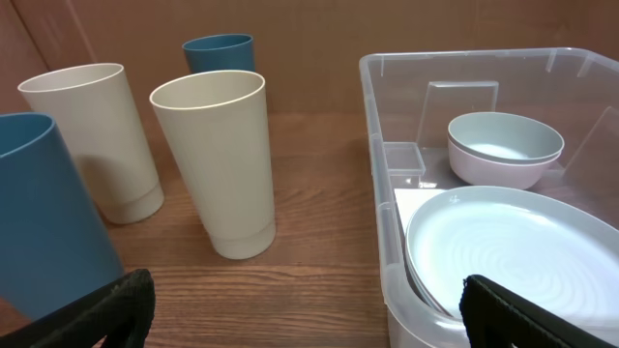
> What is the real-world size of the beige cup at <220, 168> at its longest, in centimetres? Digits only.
17.7
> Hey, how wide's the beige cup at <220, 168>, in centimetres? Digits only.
7.6
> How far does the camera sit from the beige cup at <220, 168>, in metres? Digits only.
0.245
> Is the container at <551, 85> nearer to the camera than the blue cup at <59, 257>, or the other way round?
blue cup
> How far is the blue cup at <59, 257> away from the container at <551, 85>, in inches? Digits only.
21.8
